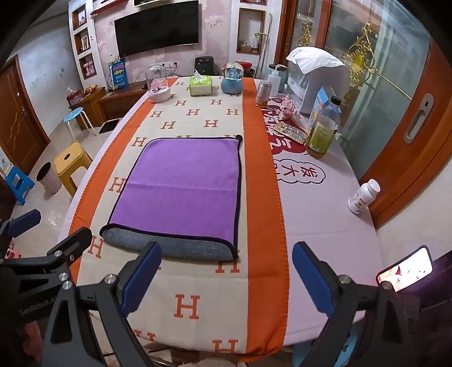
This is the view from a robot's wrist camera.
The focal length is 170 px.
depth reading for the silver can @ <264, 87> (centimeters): 55.4
